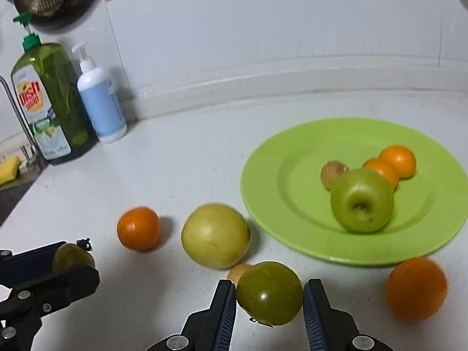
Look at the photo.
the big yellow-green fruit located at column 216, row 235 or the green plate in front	big yellow-green fruit
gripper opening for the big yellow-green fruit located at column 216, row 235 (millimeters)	48
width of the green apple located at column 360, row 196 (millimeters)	48
